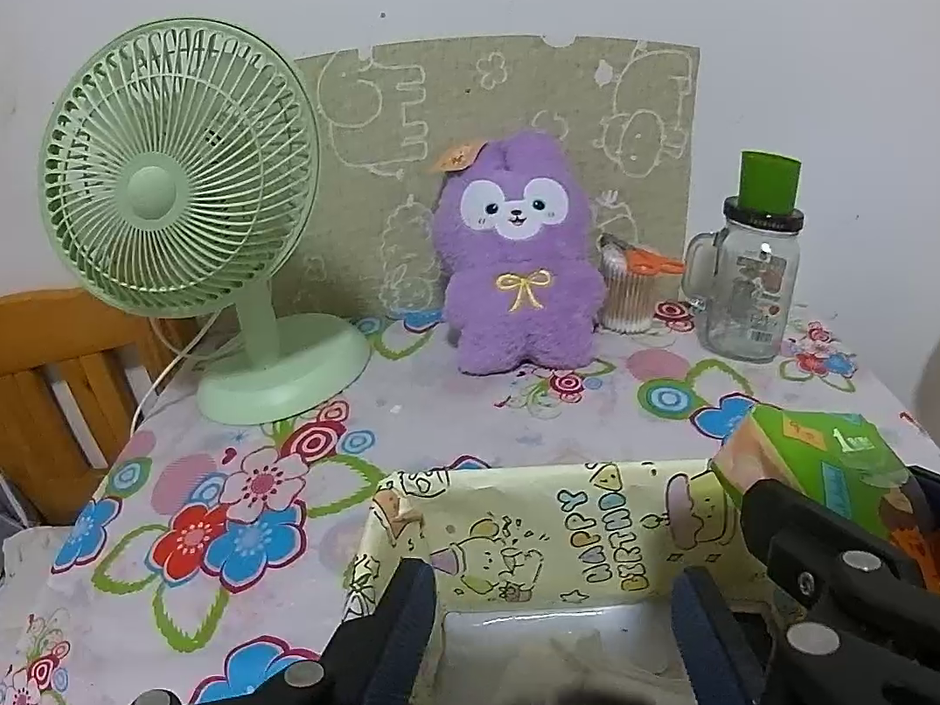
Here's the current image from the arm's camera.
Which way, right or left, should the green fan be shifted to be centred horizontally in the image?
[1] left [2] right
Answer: [2]
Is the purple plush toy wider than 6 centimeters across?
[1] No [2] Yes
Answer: [2]
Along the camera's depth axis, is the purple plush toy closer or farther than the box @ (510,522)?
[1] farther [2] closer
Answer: [1]
